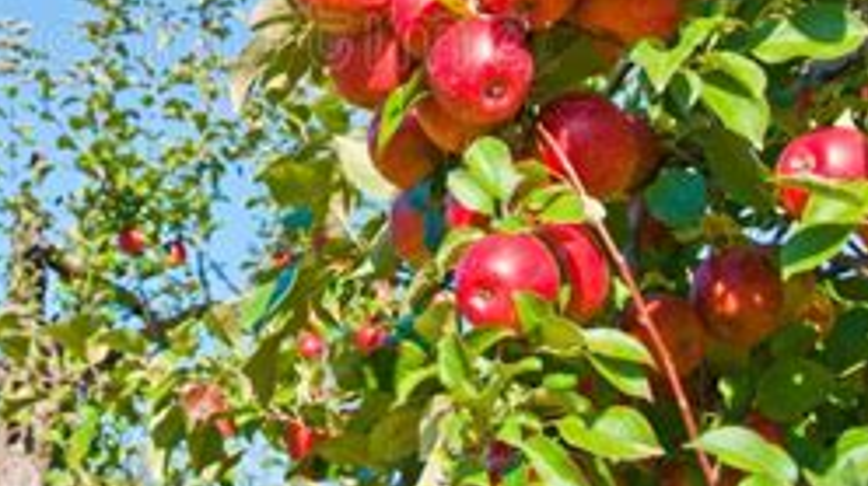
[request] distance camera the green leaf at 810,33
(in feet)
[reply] 5.1
